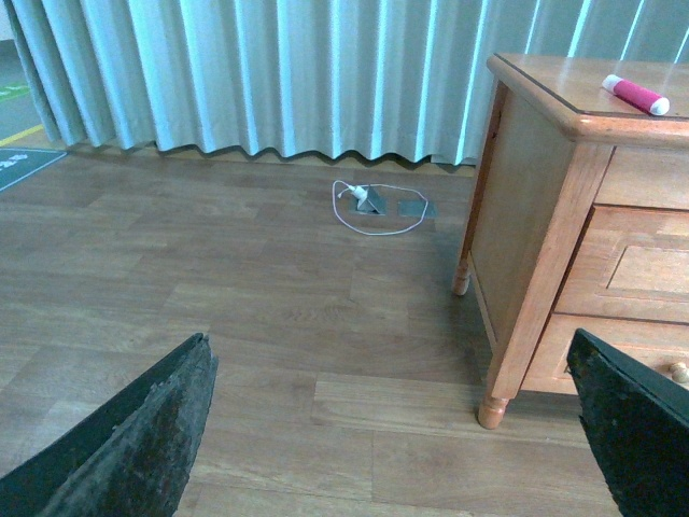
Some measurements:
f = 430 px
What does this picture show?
A room with pale blue pleated curtains, a wooden chest of drawers with a pink tube-shaped item on top, a white cable on the floor, and dark gripper fingers at the lower edges.

Check if the cabinet at (528,215) is closer to camera than pixel (359,68).
Yep

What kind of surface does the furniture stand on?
It stands on a brownish-grey wood-look plank floor.

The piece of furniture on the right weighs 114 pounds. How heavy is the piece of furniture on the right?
114 pounds

Which is the more distant of pixel (666,312) and pixel (107,248)?
pixel (107,248)

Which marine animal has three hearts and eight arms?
An octopus

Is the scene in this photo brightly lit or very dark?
Brightly lit

Tell me which of pixel (375,352) and the wooden floor at (215,281) is more distant from the lens.
wooden floor at (215,281)

